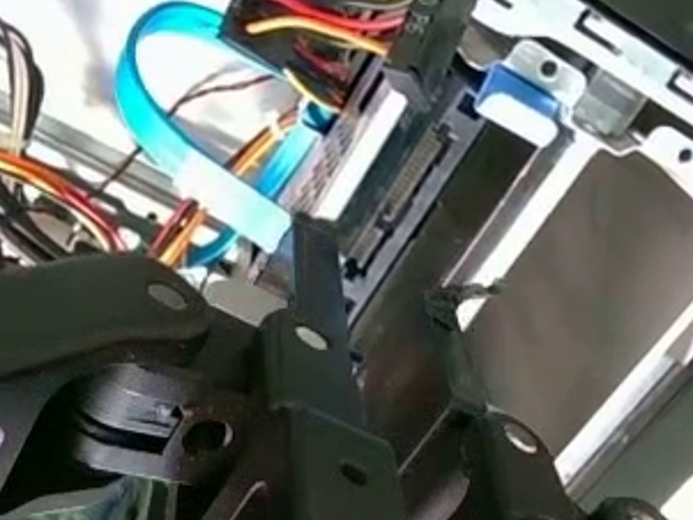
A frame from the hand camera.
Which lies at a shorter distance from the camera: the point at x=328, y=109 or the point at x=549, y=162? The point at x=549, y=162.
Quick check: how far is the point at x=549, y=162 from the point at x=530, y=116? 1.8 centimeters.
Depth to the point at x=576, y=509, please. 12.4 centimeters.
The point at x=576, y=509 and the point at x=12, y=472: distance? 7.5 centimeters.
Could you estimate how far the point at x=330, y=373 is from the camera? 11.4 centimeters.
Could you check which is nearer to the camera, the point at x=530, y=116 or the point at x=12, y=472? The point at x=12, y=472.
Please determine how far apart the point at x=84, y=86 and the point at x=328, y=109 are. 13.4 centimeters.
